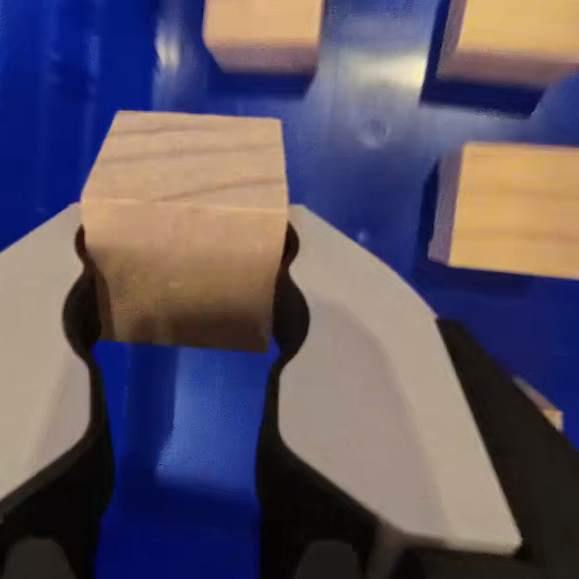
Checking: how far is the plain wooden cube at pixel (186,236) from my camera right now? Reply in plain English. The plain wooden cube at pixel (186,236) is at a depth of 105 millimetres.
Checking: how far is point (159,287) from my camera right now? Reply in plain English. Point (159,287) is at a depth of 112 millimetres.
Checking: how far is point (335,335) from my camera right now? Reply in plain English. Point (335,335) is at a depth of 92 millimetres.
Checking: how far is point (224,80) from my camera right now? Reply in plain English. Point (224,80) is at a depth of 226 millimetres.
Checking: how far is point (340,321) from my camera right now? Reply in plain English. Point (340,321) is at a depth of 95 millimetres.
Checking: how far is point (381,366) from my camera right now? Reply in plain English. Point (381,366) is at a depth of 88 millimetres.
